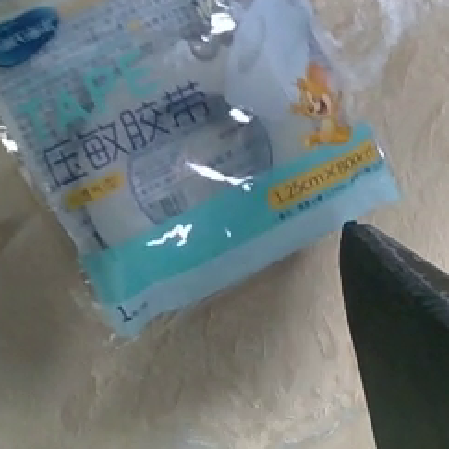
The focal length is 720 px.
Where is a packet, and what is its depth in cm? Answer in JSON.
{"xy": [145, 47], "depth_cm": 16.1}
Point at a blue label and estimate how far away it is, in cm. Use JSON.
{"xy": [17, 39], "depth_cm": 15.6}
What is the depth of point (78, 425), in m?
0.170
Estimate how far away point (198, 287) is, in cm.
16.3
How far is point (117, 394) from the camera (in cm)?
17.1
